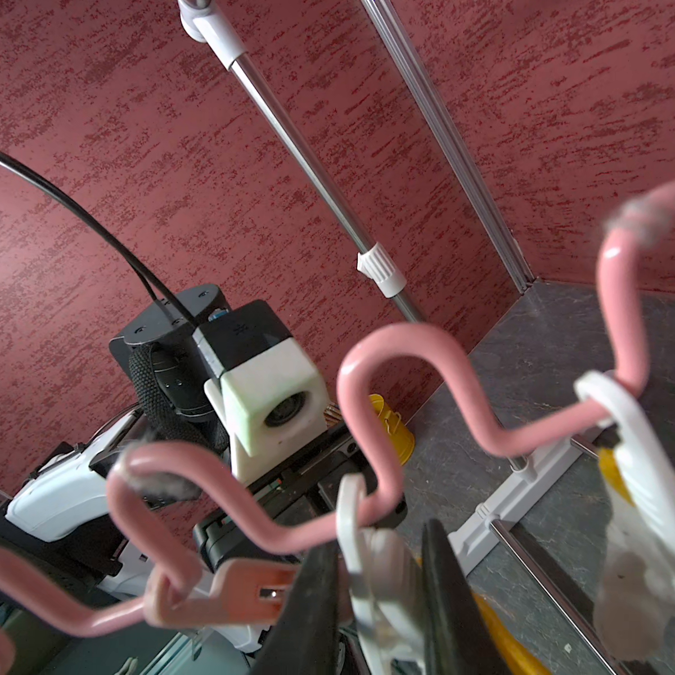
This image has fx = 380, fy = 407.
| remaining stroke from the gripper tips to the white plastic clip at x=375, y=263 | 30.4cm |
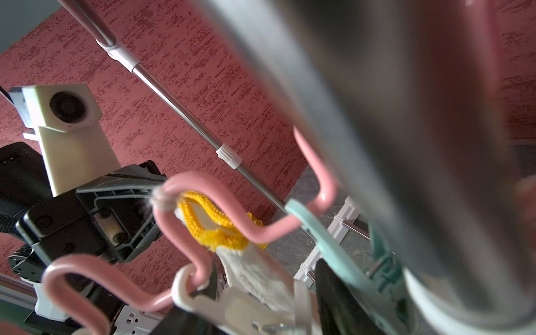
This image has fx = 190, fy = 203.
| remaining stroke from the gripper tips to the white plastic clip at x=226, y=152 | 28.1cm |
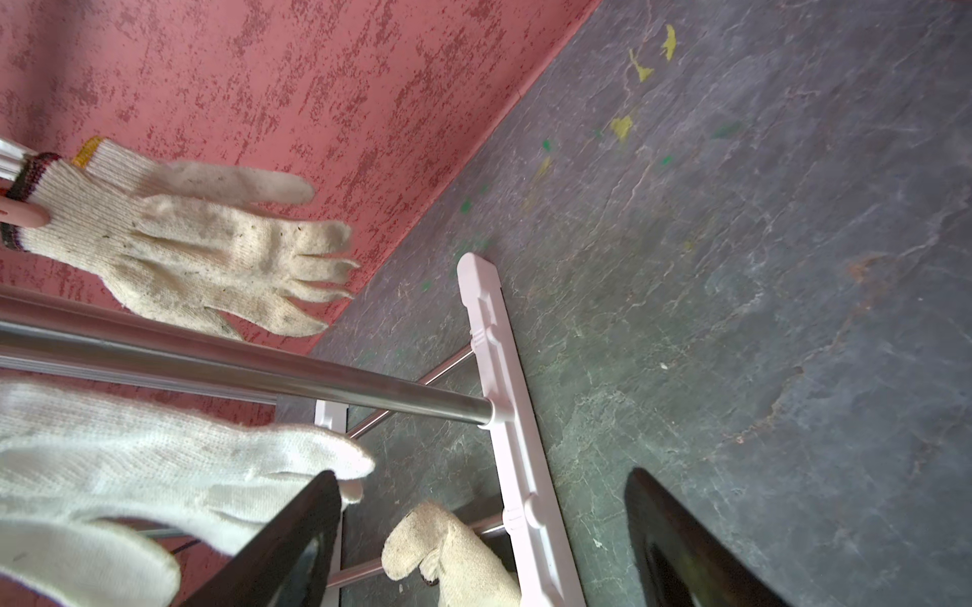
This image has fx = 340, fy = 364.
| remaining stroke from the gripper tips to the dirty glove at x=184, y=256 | 15.7cm |
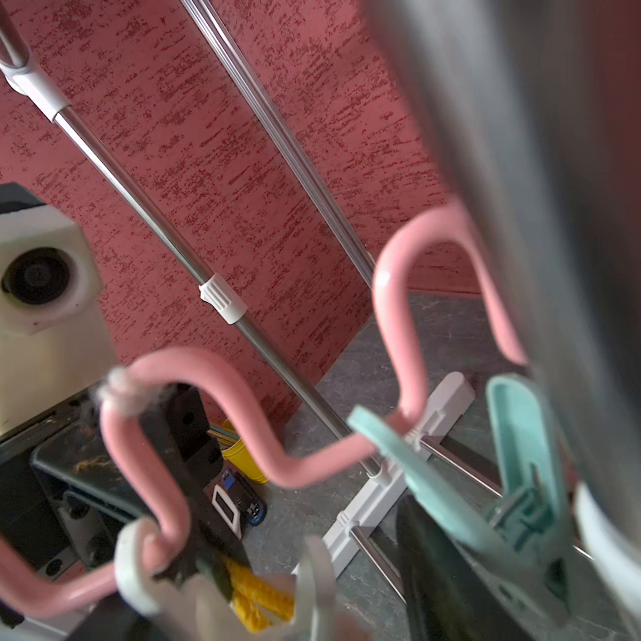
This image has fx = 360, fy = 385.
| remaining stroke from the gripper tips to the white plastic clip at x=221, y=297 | 28.5cm |
